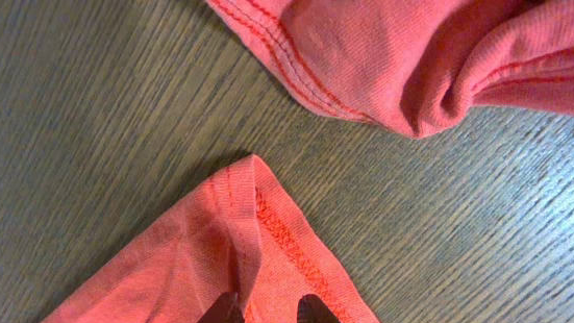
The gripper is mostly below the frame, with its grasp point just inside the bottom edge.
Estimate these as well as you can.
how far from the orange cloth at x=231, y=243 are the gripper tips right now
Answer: roughly 3.3 cm
